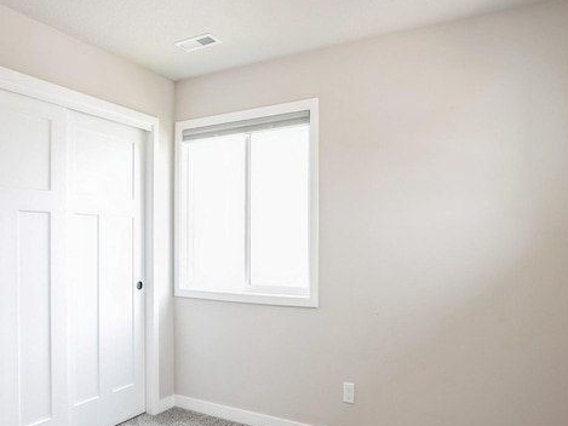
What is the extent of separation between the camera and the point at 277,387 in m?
2.97

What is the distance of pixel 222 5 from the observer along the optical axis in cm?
240

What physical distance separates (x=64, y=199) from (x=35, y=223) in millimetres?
238

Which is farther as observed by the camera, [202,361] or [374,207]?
[202,361]

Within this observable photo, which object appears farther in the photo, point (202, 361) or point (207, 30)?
point (202, 361)

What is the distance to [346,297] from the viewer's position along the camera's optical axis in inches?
108

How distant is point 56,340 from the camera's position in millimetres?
2603

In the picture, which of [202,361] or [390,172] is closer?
[390,172]

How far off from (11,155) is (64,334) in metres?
1.11

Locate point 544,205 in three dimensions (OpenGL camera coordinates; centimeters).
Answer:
(135, 4, -228)

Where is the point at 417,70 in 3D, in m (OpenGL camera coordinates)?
(0.79, 0.84, -2.63)

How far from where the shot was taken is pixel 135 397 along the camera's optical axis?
3146 millimetres

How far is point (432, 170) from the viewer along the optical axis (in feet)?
8.36

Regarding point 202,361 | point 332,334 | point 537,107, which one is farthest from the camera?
point 202,361

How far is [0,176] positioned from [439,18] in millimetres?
2587

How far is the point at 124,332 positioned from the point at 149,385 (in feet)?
1.59

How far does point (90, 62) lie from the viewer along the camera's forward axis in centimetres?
288

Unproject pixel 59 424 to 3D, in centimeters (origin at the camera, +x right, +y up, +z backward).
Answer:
(-138, -130, -259)

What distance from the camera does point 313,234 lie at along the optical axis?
2.88 meters

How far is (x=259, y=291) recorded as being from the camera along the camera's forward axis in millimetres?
3159

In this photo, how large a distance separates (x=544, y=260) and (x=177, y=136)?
2.67 m

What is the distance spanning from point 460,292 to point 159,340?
2203 millimetres

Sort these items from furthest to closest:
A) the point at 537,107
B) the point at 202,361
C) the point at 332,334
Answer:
1. the point at 202,361
2. the point at 332,334
3. the point at 537,107
